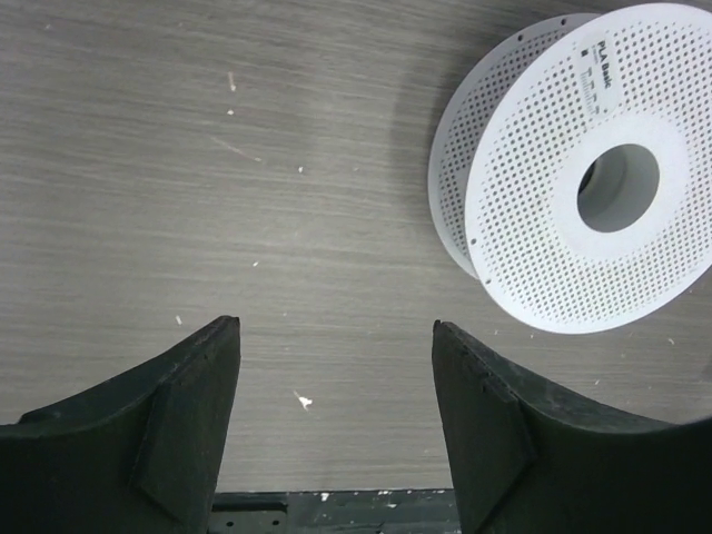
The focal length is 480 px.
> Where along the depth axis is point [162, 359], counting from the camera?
4.1 in
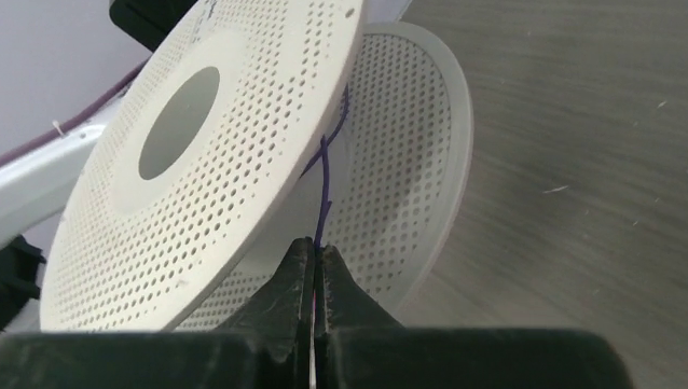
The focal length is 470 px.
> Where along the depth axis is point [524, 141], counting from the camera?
21.3 in
